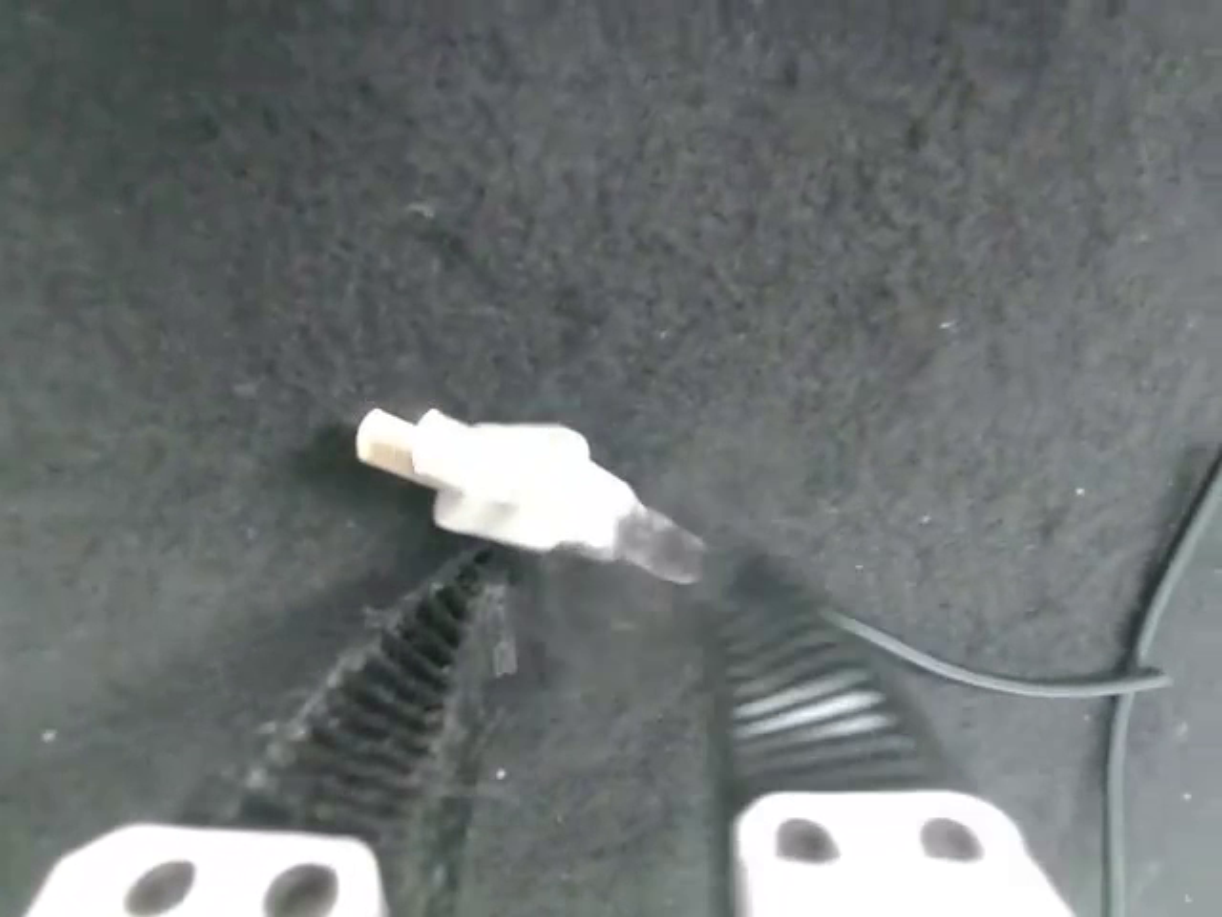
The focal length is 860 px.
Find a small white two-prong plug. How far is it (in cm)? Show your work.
Position in the image: (512, 486)
Edge pixels: (520, 546), (546, 425)
Size in pixels = √((546 - 520)² + (546 - 425)²) = 124 px
Actual size ≈ 1.6 cm
Distance = focal length × actual size / size in pixels = 860 × 1.6 / 124 = 11.1 cm
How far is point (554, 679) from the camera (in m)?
0.136
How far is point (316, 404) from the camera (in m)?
0.109
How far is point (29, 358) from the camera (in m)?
0.095
